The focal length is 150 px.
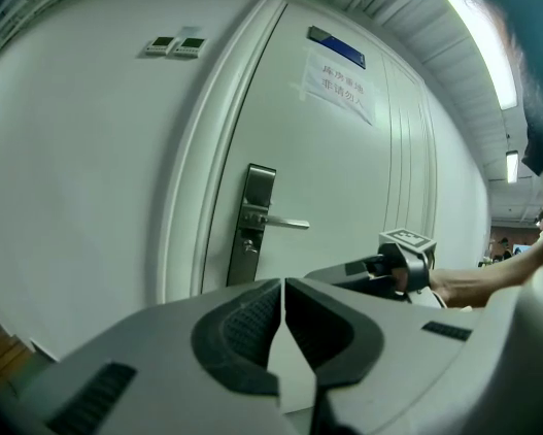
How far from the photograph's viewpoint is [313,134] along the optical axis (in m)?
0.388

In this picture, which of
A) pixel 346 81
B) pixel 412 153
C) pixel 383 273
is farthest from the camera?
pixel 412 153

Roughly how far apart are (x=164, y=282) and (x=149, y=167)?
269 mm

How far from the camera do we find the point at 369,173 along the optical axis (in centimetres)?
44.5

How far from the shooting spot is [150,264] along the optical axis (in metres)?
0.312

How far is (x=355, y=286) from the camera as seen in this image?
150mm

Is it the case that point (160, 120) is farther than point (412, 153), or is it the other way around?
point (412, 153)

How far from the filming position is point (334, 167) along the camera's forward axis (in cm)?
41.1

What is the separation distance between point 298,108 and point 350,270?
0.423 meters

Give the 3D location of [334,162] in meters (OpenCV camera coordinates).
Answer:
(0.181, -0.159, 0.410)

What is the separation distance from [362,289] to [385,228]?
45.9 centimetres

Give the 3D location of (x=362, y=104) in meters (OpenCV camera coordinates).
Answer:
(0.324, -0.403, 0.422)

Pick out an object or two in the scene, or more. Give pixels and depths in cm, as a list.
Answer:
- lock (252,226): 35.9 cm
- paper notice (338,85): 39.4 cm

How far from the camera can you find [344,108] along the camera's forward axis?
0.405 meters

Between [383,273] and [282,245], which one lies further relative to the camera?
[282,245]

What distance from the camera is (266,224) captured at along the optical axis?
1.052ft

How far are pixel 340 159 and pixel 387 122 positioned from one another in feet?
1.102

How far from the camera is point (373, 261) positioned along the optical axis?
0.543 feet
